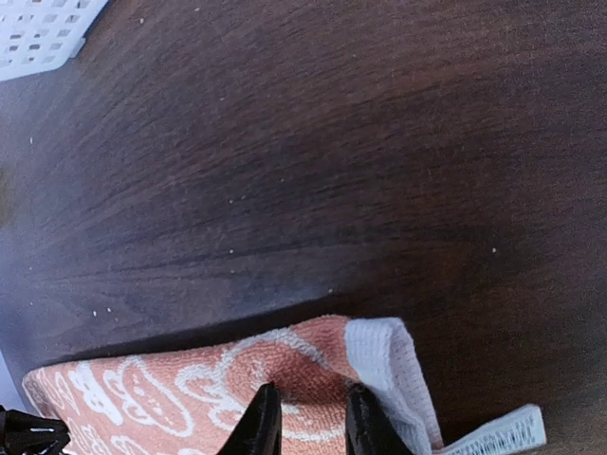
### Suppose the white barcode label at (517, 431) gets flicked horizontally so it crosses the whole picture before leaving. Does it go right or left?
left

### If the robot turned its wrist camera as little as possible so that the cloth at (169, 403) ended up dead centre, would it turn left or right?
left

